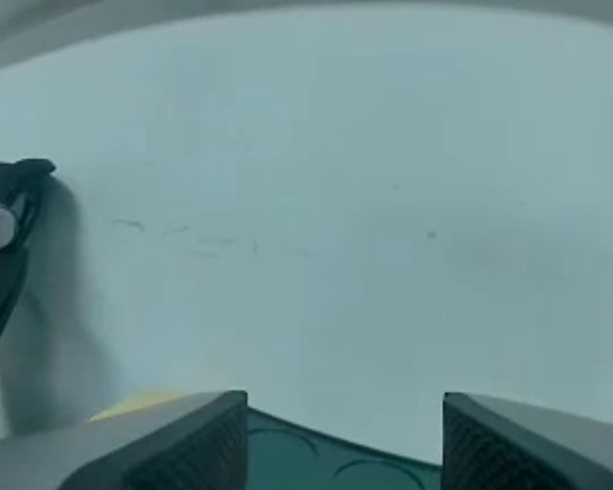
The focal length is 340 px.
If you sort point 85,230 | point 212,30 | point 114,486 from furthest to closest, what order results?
point 85,230, point 212,30, point 114,486

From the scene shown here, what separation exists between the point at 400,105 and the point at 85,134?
564 millimetres

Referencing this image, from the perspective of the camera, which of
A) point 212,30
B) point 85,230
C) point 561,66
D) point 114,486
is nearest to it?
point 114,486

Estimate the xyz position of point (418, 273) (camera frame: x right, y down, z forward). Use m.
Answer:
(0.130, 0.034, 0.383)

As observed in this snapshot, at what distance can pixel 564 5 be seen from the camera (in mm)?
308

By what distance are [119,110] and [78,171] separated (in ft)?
0.47

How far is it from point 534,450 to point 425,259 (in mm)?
329

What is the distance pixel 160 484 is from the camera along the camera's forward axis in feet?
0.23

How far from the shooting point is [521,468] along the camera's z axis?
6.6 centimetres

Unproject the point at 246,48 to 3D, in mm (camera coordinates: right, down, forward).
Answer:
(-92, -285, 457)

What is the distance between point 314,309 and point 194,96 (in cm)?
36.1

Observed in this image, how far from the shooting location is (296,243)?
0.43 m

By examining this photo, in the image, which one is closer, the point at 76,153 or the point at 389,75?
the point at 389,75

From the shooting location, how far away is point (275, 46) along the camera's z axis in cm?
44.1

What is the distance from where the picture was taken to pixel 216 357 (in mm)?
478

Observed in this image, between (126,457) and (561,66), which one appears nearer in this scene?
(126,457)

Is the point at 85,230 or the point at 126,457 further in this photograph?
the point at 85,230

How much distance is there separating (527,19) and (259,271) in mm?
479

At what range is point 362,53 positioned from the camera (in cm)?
40.0

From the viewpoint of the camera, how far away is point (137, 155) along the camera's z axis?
525mm

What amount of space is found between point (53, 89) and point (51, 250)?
34.4 centimetres

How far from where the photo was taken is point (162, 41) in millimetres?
512

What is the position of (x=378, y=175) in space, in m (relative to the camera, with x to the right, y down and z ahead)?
(0.085, -0.083, 0.397)
